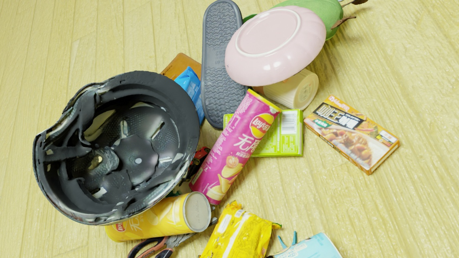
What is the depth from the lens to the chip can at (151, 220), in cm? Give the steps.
Edge pixels: (104, 226), (211, 213)
Physical size parallel to the image plane ≈ 19.8 cm
Size in the image = √((211 − 104)² + (226 − 213)²) = 108 px
Focal length ≈ 370 px
Depth = focal length × physical size / size in the image = 370 × 19.8 / 108 = 67.8 cm
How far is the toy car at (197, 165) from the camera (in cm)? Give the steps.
Edge pixels: (206, 146), (185, 179)
Physical size parallel to the image plane ≈ 7.5 cm
Size in the image = √((206 − 185)² + (179 − 146)²) = 39 px
Depth = focal length × physical size / size in the image = 370 × 7.5 / 39 = 71.2 cm
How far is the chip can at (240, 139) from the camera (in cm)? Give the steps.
Edge pixels: (265, 98), (203, 193)
Physical size parallel to the image plane ≈ 20.6 cm
Size in the image = √((265 − 203)² + (193 − 98)²) = 113 px
Depth = focal length × physical size / size in the image = 370 × 20.6 / 113 = 67.5 cm
